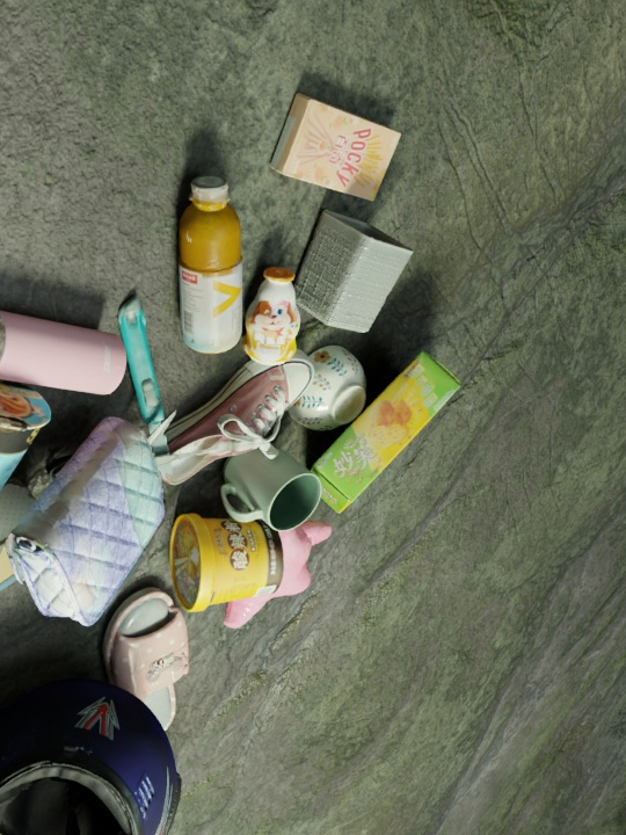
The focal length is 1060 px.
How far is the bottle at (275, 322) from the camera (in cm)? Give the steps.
Edge pixels: (279, 266), (267, 365)
Real span across the view ≈ 11.4 cm
Span in pixels = √((279 − 267)² + (365 − 266)²) = 100 px
Depth = focal length × real span / span in pixels = 1060 × 11.4 / 100 = 120.8 cm
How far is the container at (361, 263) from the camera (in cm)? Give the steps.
Edge pixels: (372, 226), (317, 320)
Real span across the view ≈ 12.8 cm
Span in pixels = √((372 − 317)² + (320 − 226)²) = 109 px
Depth = focal length × real span / span in pixels = 1060 × 12.8 / 109 = 124.5 cm
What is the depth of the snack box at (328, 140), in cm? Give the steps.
Edge pixels: (282, 131), (386, 171)
Real span across the view ≈ 12.4 cm
Span in pixels = √((386 − 282)² + (171 − 131)²) = 111 px
Depth = focal length × real span / span in pixels = 1060 × 12.4 / 111 = 118.4 cm
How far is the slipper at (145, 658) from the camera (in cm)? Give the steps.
Edge pixels: (164, 591), (164, 730)
Real span across the view ≈ 18.3 cm
Span in pixels = 730 − 591 = 139 px
Depth = focal length × real span / span in pixels = 1060 × 18.3 / 139 = 139.6 cm
